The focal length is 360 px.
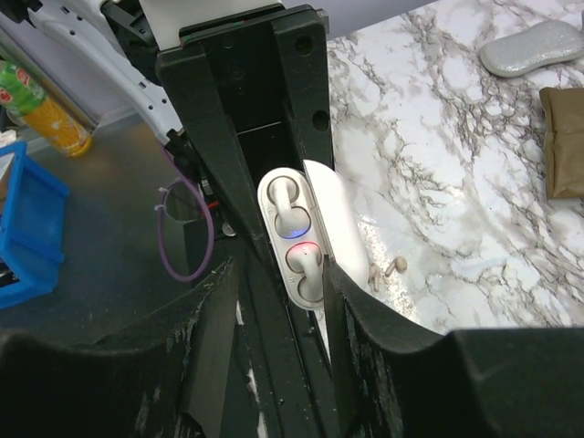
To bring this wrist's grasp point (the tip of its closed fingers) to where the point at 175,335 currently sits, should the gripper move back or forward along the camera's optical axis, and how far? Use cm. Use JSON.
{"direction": "back", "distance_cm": 7.4}

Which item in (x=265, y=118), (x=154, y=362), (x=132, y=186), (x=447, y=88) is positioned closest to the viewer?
(x=154, y=362)

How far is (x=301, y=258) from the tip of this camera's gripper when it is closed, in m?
0.012

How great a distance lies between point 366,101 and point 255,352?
439 millimetres

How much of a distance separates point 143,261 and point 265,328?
8.99 inches

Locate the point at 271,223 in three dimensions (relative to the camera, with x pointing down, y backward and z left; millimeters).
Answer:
(1, -160, 10)

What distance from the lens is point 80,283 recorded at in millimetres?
561

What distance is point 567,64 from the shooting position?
56.0 centimetres

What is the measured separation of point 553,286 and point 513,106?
11.27 inches

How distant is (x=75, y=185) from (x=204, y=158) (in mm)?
625

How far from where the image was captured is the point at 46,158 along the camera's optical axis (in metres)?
0.720

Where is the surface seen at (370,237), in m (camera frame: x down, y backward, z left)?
(0.023, -0.497, -0.105)

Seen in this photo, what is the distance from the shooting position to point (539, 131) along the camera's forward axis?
0.516m

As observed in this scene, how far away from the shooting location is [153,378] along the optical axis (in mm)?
61

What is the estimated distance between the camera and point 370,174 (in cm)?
54.4

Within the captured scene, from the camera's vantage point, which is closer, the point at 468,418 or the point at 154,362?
the point at 468,418

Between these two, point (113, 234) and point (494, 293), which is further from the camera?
point (113, 234)

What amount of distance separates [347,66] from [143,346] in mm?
686

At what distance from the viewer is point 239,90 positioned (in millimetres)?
163

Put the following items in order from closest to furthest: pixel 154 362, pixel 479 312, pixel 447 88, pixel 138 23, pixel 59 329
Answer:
pixel 154 362
pixel 138 23
pixel 479 312
pixel 59 329
pixel 447 88

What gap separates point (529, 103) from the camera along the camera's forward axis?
54.2 cm

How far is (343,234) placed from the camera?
5.72 inches

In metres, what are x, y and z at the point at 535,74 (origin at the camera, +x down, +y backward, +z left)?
(-0.234, -0.565, -0.384)

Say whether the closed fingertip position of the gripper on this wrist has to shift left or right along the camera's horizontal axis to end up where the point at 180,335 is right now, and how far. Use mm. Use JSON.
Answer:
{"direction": "left", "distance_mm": 19}

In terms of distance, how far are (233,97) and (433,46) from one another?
608 millimetres

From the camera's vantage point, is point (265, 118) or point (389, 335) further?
point (265, 118)

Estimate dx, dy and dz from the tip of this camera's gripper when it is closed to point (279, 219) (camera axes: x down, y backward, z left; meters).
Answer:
(-0.020, -0.008, 0.000)
